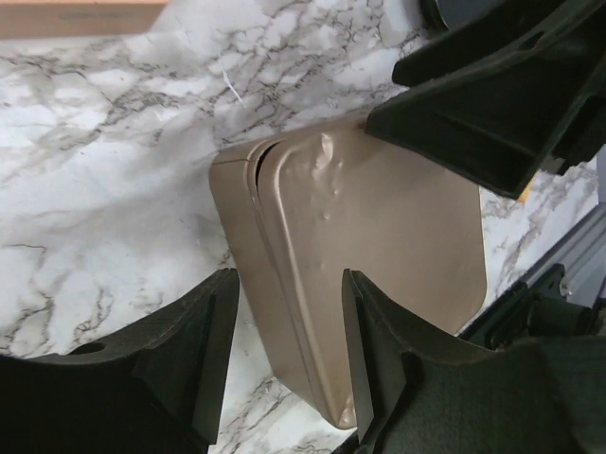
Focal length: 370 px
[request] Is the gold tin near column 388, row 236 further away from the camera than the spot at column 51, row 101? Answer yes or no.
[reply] Yes
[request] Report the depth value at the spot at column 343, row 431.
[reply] Roughly 32.5 centimetres
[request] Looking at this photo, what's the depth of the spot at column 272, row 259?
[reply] Roughly 20.0 centimetres
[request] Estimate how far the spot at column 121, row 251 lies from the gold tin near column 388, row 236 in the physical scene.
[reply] Roughly 15.7 centimetres
